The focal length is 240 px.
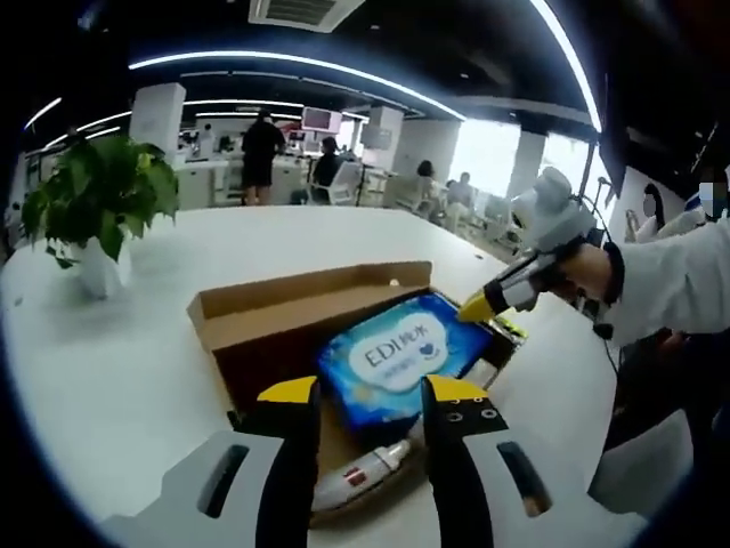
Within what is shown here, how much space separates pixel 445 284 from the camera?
55.6cm

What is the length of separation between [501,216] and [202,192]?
453.0 cm

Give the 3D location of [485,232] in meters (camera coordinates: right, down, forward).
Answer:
(2.053, -0.744, 4.068)

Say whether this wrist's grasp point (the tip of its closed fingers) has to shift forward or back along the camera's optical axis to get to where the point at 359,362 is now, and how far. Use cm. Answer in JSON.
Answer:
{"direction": "forward", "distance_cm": 9.7}

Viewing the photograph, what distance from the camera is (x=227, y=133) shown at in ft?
14.799

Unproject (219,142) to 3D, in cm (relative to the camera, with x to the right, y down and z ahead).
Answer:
(-358.0, -302.8, 414.1)

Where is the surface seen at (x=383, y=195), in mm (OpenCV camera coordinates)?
(190, -1458, 4418)

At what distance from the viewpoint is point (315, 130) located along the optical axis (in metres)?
2.776

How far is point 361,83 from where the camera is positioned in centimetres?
394.5

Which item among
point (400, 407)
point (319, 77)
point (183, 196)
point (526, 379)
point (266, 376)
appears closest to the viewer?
point (400, 407)

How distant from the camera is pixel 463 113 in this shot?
14.464 ft

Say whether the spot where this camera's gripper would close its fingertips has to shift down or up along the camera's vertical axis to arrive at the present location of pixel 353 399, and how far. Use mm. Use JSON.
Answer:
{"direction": "down", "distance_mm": 60}

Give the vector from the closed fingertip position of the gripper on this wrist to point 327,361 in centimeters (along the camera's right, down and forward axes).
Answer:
(-4.2, 3.6, 9.8)

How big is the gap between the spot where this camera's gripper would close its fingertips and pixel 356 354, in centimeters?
11.0

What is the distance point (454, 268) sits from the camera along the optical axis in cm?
65.8

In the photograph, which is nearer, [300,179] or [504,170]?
[300,179]

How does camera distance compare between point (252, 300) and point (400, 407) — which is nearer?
point (400, 407)

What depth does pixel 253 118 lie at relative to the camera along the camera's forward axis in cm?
469.5

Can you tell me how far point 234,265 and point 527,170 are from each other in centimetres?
522.0

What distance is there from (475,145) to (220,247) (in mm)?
5667

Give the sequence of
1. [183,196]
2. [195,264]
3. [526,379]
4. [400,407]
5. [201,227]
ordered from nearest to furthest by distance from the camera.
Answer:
[400,407] < [526,379] < [195,264] < [201,227] < [183,196]

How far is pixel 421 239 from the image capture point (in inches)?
33.54

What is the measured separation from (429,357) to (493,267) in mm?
637

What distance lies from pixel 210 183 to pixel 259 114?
3.287ft

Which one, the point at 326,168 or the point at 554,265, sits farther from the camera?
the point at 326,168

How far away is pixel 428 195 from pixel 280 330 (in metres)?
3.860

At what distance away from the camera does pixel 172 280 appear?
13.66 inches
